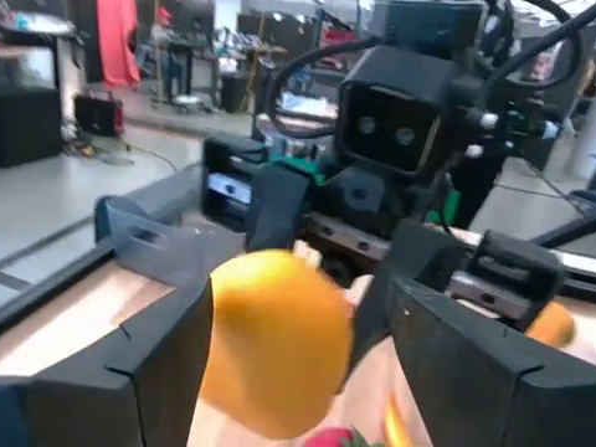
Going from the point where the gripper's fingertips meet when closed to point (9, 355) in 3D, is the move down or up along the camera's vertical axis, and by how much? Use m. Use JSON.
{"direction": "down", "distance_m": 0.099}

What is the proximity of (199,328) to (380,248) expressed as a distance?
12.8 cm

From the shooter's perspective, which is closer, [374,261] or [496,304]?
[496,304]

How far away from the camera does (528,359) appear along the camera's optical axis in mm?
66

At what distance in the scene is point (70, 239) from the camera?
2209 millimetres

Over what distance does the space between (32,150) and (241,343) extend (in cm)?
390.6

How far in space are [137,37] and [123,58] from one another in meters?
0.332

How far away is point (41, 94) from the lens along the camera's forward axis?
10.547 feet

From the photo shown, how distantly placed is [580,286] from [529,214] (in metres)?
3.117

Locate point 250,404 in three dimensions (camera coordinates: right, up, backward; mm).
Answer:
(-15, -54, -119)

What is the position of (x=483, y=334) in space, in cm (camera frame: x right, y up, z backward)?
(3.3, -2.0, -7.4)

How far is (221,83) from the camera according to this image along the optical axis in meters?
5.188

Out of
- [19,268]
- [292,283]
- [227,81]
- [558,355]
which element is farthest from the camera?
[227,81]

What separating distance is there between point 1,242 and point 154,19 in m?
3.837

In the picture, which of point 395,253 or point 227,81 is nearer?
point 395,253

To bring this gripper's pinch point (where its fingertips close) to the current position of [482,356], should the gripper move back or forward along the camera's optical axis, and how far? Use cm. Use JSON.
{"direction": "back", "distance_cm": 4.1}

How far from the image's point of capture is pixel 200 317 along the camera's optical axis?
0.089 meters

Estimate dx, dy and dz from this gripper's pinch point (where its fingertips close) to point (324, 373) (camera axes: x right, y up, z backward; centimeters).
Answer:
(0.6, -2.6, -1.5)

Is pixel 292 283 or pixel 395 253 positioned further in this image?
pixel 395 253

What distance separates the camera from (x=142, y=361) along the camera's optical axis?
2.35 inches

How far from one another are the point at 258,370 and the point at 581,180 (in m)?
4.494

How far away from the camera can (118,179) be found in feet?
10.401

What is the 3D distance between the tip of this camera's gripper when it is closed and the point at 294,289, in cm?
0.9

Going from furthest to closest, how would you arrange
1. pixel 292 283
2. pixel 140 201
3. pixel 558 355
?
pixel 140 201, pixel 292 283, pixel 558 355

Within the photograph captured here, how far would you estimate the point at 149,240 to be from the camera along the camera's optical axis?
1.525 feet

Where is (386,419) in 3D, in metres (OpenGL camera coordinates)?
(0.075, -0.166, -0.344)

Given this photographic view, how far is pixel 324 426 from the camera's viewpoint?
33.4 centimetres
